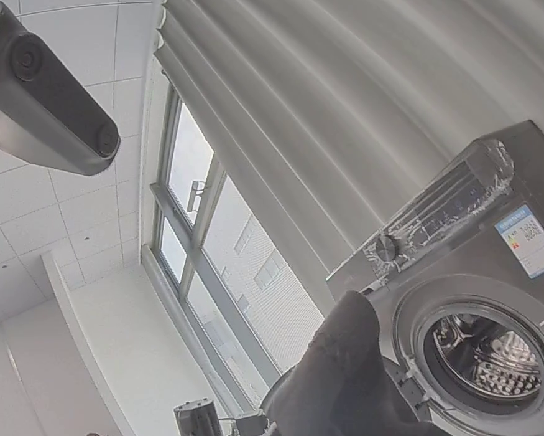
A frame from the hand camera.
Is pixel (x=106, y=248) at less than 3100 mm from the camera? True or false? False.
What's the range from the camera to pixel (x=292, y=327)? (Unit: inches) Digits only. 96.6
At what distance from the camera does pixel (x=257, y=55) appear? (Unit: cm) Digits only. 141.3
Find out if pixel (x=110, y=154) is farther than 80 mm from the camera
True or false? True.
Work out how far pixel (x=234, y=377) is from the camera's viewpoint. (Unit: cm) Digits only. 369.4
